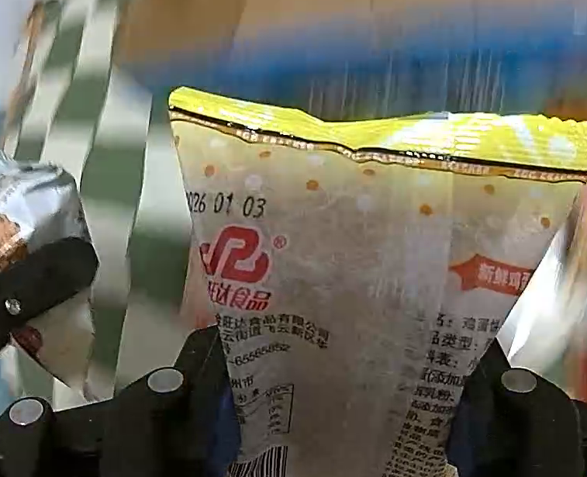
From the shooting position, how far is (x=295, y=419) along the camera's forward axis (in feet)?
0.318

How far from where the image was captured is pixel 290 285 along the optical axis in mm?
81

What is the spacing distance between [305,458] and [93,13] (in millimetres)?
551

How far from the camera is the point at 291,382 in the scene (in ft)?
0.300

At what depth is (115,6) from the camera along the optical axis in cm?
47.0

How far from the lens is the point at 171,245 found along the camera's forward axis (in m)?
0.370

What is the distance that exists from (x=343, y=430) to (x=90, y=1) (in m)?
0.581

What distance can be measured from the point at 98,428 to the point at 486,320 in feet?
0.240

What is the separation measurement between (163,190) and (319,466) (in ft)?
1.036

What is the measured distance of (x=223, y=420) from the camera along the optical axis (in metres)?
0.086

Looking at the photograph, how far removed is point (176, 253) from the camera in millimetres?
367

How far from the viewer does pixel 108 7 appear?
1.560 feet

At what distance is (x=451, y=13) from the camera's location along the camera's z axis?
0.302 meters

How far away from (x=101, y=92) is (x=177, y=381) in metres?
0.431

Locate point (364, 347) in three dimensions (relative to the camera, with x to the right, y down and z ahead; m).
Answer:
(0.012, 0.020, 0.084)

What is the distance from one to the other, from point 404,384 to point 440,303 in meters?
0.020

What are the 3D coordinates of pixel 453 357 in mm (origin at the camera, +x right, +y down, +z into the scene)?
(28, 22, 82)

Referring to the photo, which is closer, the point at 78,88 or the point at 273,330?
the point at 273,330

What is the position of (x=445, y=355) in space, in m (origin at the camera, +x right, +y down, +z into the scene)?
(0.027, 0.022, 0.082)

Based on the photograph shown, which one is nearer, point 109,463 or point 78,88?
point 109,463
